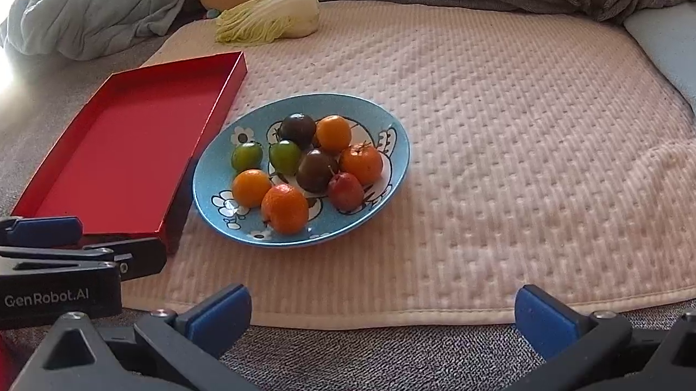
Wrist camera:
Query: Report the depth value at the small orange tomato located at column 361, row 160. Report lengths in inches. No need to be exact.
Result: 14
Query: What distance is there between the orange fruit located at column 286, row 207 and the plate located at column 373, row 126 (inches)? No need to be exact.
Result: 6
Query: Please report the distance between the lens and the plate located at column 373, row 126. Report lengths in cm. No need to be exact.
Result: 41
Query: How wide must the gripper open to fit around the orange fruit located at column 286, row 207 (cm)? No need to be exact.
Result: 4
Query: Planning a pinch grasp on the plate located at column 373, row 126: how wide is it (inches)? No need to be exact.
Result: 8
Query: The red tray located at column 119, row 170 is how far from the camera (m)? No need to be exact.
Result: 0.41
